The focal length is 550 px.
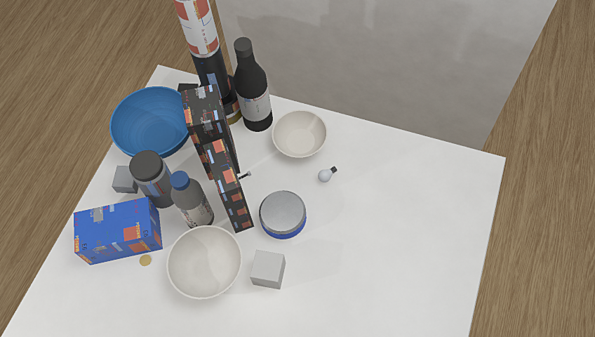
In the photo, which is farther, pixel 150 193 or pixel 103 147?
pixel 103 147

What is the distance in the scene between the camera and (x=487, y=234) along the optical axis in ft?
3.21

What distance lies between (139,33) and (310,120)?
1.48m

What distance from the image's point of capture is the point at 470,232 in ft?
3.22

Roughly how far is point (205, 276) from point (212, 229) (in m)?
0.08

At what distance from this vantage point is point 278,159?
1068 millimetres

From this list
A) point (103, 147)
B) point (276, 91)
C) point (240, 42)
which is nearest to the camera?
point (240, 42)

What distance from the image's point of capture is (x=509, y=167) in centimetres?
193.4

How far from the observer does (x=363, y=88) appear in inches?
59.60

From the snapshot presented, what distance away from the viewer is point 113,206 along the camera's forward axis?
0.96 meters

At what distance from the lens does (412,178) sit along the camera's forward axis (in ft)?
3.39

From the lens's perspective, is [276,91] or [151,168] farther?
[276,91]

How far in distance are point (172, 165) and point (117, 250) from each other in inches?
7.98

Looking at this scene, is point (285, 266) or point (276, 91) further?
point (276, 91)

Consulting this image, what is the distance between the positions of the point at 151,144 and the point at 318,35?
53.5cm

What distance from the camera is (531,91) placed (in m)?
2.08

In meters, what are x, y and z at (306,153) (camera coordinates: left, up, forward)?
(-0.017, 0.029, 1.064)

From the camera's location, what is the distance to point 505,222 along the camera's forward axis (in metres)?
1.84

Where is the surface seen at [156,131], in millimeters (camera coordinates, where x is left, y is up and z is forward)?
(284, 74, 1107)

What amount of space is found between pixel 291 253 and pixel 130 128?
0.42 meters

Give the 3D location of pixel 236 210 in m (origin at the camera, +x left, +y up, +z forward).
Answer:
(0.103, -0.070, 0.919)

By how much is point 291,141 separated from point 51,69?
61.68 inches

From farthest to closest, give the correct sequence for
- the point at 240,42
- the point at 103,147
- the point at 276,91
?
1. the point at 103,147
2. the point at 276,91
3. the point at 240,42
